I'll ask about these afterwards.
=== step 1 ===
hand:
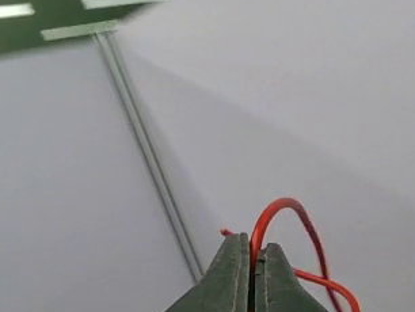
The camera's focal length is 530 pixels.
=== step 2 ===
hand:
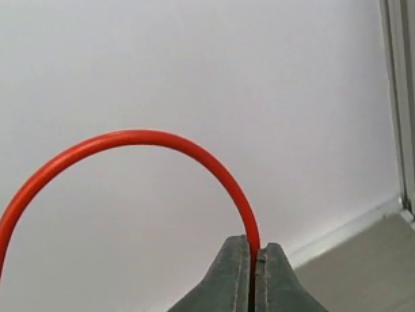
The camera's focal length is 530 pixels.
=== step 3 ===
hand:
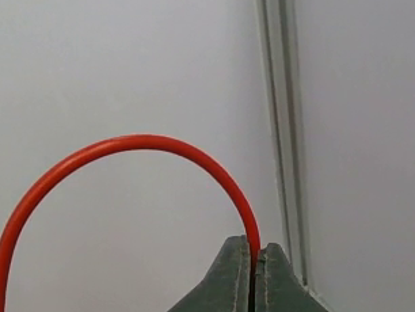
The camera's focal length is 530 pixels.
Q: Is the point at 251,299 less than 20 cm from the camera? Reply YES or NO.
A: YES
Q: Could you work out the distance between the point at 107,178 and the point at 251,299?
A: 53.5 cm
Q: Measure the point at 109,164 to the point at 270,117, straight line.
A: 21.7 cm
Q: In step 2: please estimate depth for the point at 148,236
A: 73.0 cm
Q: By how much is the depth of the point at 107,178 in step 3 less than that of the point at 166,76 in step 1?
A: 46.5 cm
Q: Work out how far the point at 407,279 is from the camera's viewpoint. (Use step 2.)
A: 74.0 cm
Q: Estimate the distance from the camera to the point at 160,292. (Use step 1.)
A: 115.5 cm
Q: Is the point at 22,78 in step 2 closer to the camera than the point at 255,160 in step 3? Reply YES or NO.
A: YES
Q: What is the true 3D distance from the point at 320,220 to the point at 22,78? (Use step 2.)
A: 48.8 cm
